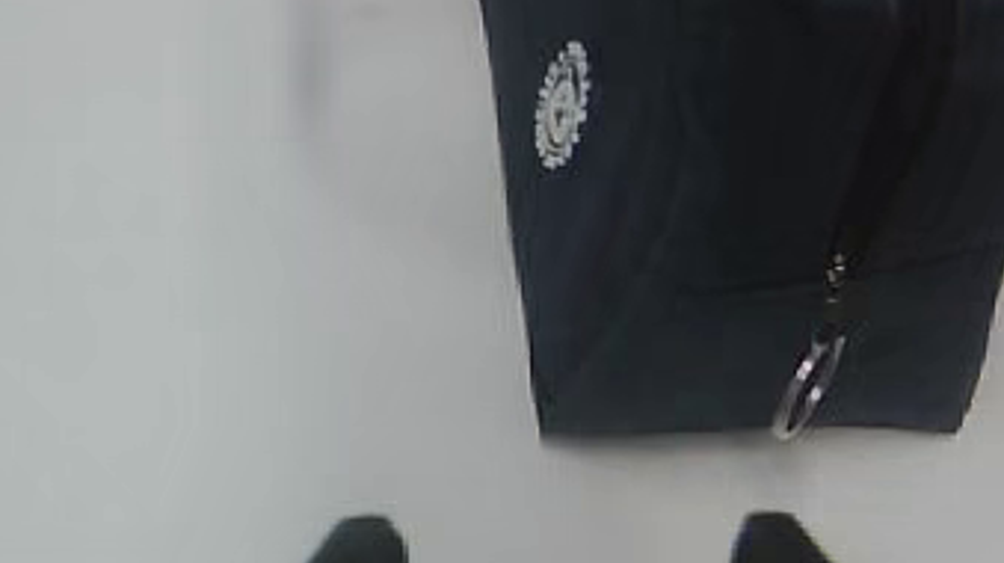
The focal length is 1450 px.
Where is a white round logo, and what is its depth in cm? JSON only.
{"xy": [561, 108], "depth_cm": 39.3}
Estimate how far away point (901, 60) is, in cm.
29.6
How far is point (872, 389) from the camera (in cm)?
38.4
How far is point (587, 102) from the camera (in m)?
0.37
